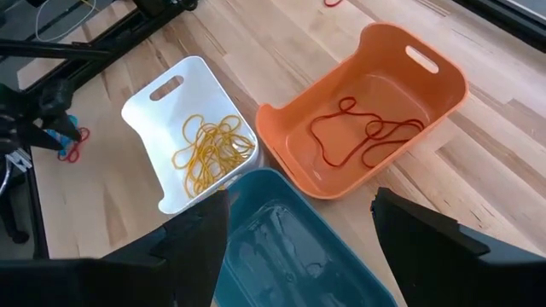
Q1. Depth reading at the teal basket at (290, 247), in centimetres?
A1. The depth is 33.5 cm.

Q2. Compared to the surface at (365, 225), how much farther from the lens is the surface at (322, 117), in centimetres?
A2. I'd say 6.0 cm.

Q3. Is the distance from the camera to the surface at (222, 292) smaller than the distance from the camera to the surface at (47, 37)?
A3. Yes.

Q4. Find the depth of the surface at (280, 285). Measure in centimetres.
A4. I'd say 32.3 cm.

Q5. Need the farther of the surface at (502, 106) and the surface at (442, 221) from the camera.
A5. The surface at (502, 106) is farther.

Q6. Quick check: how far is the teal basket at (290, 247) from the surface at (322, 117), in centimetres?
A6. My estimate is 17.8 cm.

